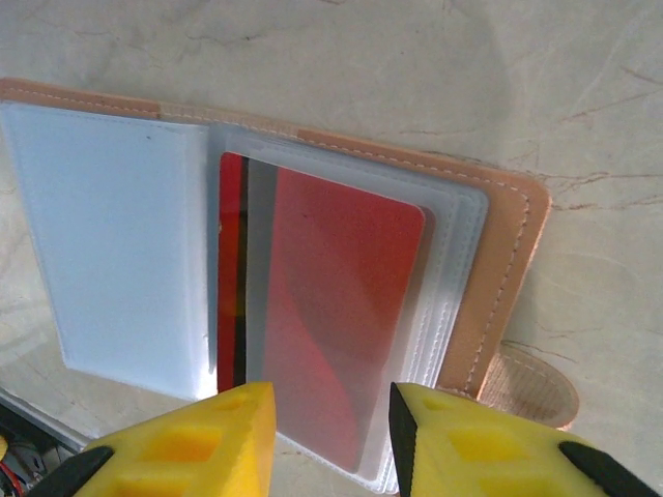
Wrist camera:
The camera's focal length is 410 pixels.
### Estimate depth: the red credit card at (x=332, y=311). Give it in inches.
The camera is 4.1 inches from the red credit card at (x=332, y=311).

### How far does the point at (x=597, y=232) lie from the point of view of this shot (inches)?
3.2 inches or so.

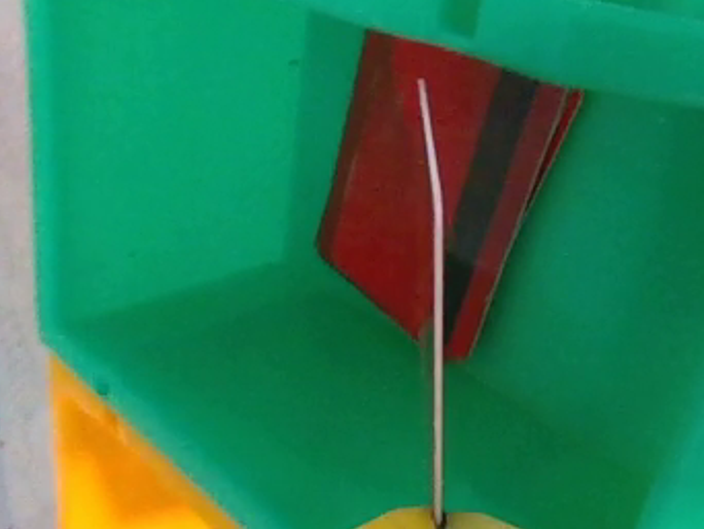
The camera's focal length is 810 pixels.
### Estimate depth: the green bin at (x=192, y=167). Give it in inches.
The camera is 8.7 inches from the green bin at (x=192, y=167).

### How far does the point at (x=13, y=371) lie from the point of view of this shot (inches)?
18.9 inches or so.

